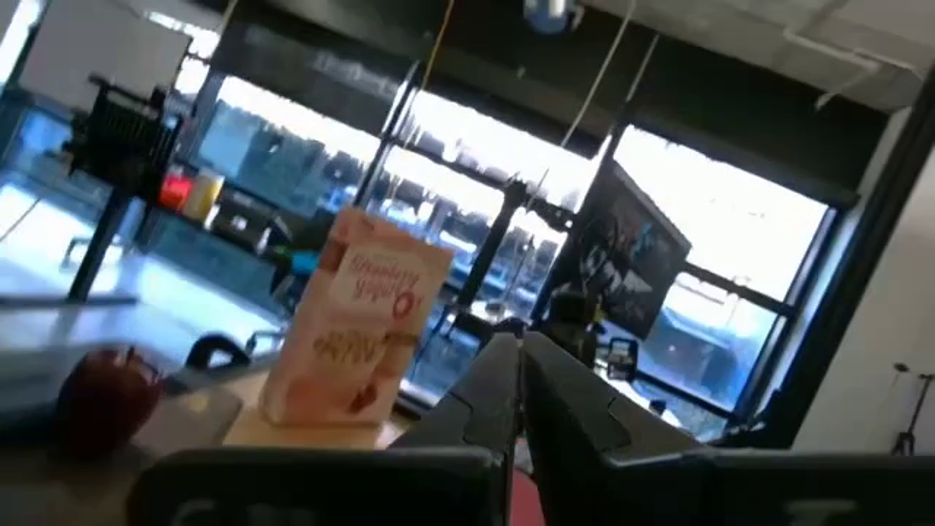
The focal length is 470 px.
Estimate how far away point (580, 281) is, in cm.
121.0
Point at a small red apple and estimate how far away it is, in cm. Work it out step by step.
Pixel: (111, 387)
Edges: (70, 375), (135, 432)
Apparent span = sqrt((135 - 70)^2 + (432 - 375)^2) = 86 px
Actual span: about 6.7 cm
Depth = focal length * actual span / apparent span = 470 * 6.7 / 86 = 36.6 cm
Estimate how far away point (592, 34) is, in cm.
339.8
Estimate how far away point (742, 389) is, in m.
3.38
